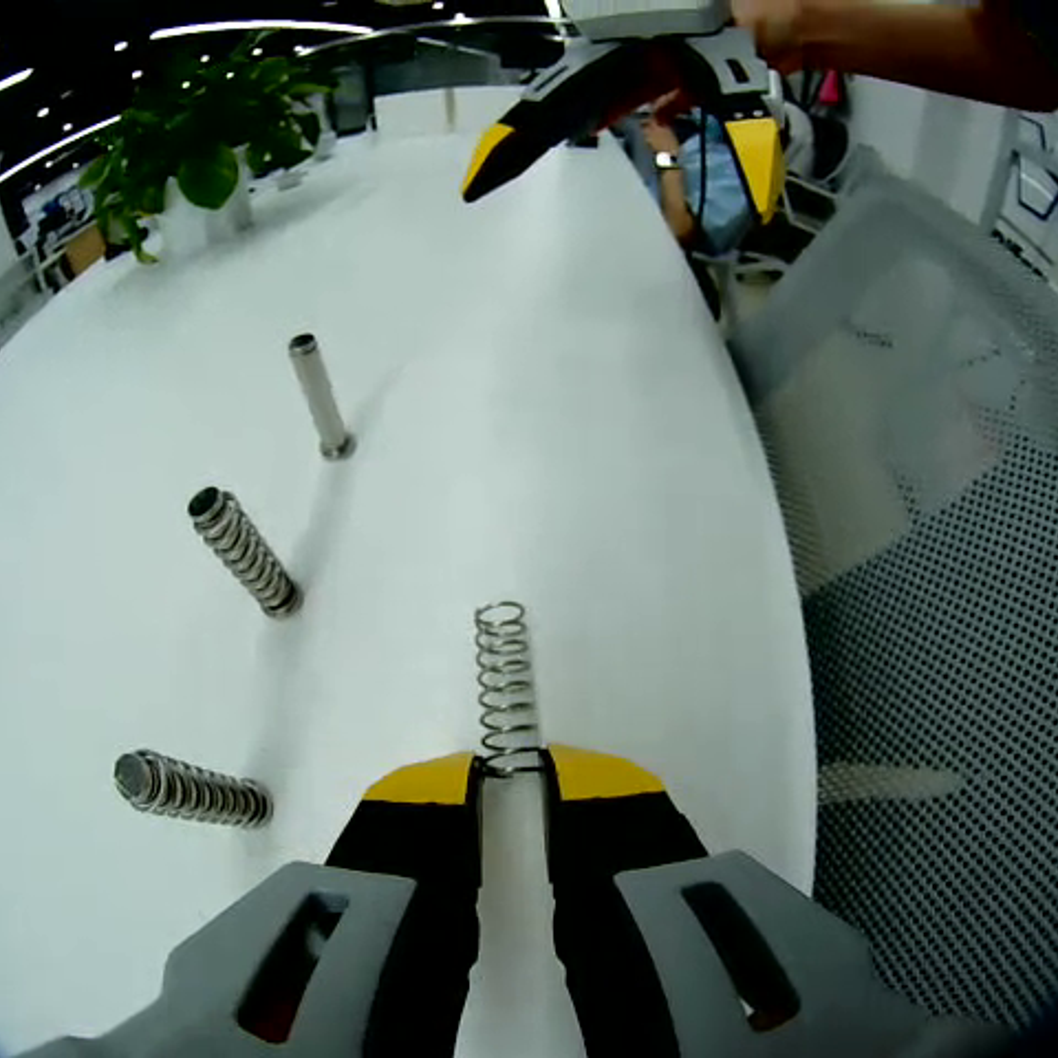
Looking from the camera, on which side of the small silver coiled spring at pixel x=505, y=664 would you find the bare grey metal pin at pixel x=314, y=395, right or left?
left

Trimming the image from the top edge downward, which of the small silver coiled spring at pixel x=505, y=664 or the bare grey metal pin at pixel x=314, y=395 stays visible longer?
the small silver coiled spring

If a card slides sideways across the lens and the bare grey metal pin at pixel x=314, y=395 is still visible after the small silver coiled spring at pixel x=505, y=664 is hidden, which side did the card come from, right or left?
right

